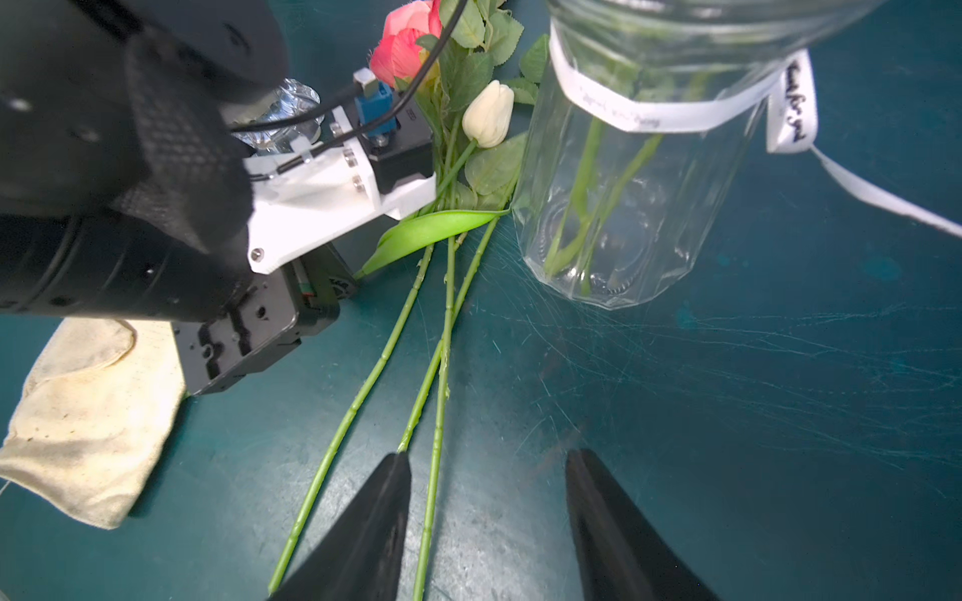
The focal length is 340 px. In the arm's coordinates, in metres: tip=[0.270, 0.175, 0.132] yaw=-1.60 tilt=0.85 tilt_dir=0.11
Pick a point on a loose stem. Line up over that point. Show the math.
Loose stem: pixel (437, 442)
Going straight down, the gripper lands at: (513, 450)
Offset right in the image ≈ -0.049 m
Offset up in the image ≈ 0.005 m
Image right, in the arm's axes = (cos(yaw), sin(yaw)) = (cos(-1.60), sin(-1.60)) = (-0.029, -1.000)
Image up, in the arm's axes = (-sin(yaw), cos(yaw)) = (1.000, -0.029)
Move = offset right × image right + offset up × image up = -0.049 × (-0.029, -1.000) + 0.005 × (1.000, -0.029) = (0.006, 0.049) m
Goal = tip + move = (0.270, 0.175) + (0.006, 0.049) = (0.276, 0.224) m
Length of the move = √(0.006² + 0.049²) = 0.049 m
Lined up before moving (within 0.02 m)? 0.049 ≥ 0.02, so no
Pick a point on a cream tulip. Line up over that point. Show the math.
Cream tulip: pixel (487, 117)
Going straight down, the gripper lands at: (513, 450)
Offset right in the image ≈ -0.011 m
Offset up in the image ≈ 0.218 m
Image right, in the arm's axes = (cos(yaw), sin(yaw)) = (cos(-1.60), sin(-1.60)) = (-0.029, -1.000)
Image up, in the arm's axes = (-sin(yaw), cos(yaw)) = (1.000, -0.029)
Move = offset right × image right + offset up × image up = -0.011 × (-0.029, -1.000) + 0.218 × (1.000, -0.029) = (0.218, 0.005) m
Goal = tip + move = (0.270, 0.175) + (0.218, 0.005) = (0.488, 0.180) m
Length of the move = √(0.218² + 0.005²) = 0.218 m
Lined up before moving (within 0.02 m)? 0.218 ≥ 0.02, so no
